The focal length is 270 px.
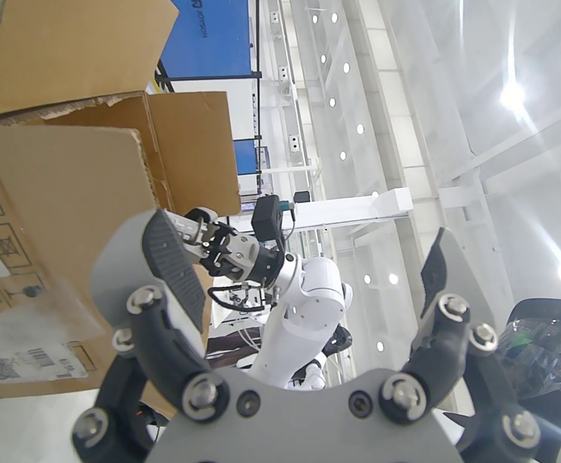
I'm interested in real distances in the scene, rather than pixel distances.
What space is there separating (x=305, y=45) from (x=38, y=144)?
852.1 centimetres

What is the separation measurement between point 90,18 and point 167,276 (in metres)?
0.23

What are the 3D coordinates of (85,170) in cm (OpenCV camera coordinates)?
(-10.5, -3.3, 14.7)

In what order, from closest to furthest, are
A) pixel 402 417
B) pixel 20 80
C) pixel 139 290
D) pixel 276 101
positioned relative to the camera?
pixel 402 417 < pixel 139 290 < pixel 20 80 < pixel 276 101

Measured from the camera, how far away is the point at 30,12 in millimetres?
140

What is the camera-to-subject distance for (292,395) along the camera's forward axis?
0.06 metres

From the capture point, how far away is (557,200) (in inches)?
123.56

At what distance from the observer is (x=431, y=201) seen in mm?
4780

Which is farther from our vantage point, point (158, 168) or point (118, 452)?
point (158, 168)

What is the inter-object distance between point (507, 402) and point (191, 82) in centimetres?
360.2

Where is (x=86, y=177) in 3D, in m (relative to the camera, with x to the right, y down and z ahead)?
(-0.105, -0.029, 0.149)

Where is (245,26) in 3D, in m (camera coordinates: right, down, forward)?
(-0.335, -1.880, 2.330)

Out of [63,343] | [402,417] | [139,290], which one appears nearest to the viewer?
[402,417]

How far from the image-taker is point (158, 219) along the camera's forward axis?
10.6cm

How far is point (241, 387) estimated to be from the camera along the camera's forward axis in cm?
6.5

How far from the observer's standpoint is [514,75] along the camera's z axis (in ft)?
10.81

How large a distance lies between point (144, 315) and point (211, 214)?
0.37 metres

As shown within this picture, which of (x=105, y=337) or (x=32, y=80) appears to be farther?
(x=105, y=337)

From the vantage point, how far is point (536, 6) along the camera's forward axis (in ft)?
9.20

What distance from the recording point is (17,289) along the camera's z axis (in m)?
0.20

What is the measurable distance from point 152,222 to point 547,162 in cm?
493.4

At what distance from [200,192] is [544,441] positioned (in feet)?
2.23
